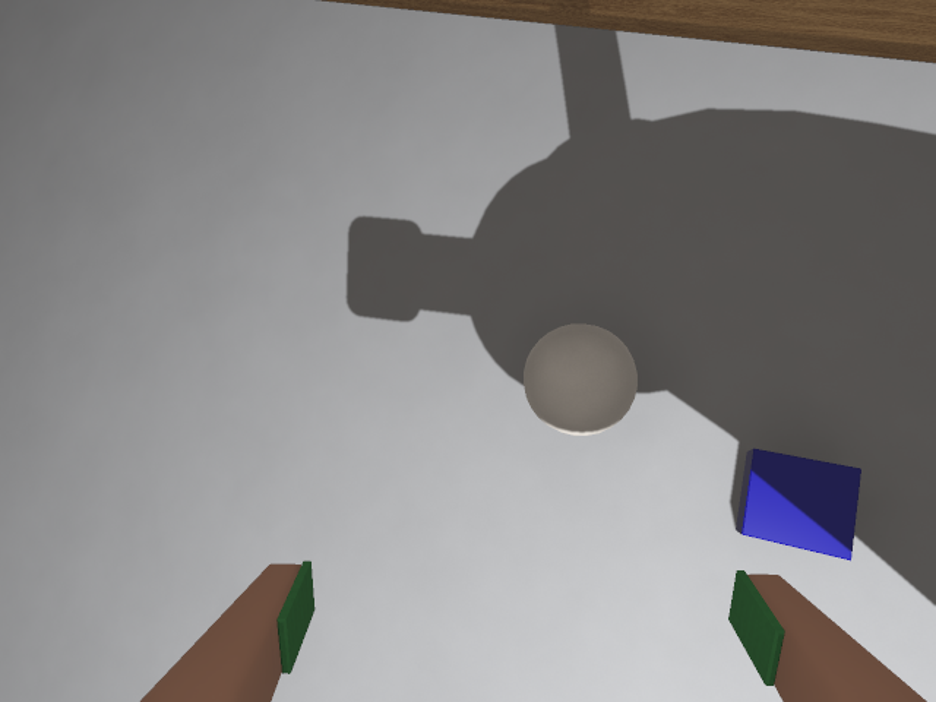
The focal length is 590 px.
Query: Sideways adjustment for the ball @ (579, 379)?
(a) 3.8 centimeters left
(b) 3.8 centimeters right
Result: b
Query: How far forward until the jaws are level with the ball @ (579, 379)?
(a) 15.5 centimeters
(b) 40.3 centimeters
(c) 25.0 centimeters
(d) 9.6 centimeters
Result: a
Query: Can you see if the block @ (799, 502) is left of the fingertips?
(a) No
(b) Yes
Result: a
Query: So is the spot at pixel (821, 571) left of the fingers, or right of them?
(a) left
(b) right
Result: b
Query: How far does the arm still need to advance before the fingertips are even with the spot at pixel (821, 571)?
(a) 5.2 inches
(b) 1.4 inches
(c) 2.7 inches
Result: a
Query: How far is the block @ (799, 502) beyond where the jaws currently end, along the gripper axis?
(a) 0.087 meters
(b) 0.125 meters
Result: b
